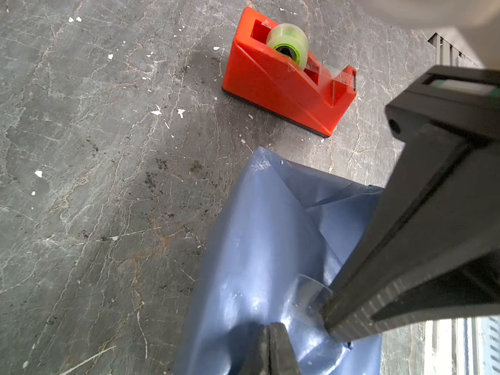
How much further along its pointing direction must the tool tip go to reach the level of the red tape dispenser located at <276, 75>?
About 9.1 inches.
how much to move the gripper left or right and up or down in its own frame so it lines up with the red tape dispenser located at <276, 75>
Right: 0.3 inches / up: 3.5 inches.
